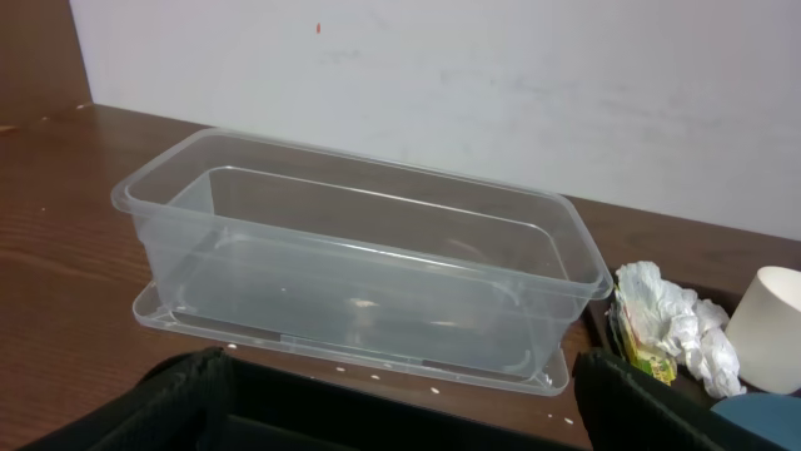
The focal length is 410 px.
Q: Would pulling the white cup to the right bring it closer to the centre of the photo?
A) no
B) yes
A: A
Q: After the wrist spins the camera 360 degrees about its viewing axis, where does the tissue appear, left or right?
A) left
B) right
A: B
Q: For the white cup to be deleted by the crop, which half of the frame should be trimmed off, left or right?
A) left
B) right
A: B
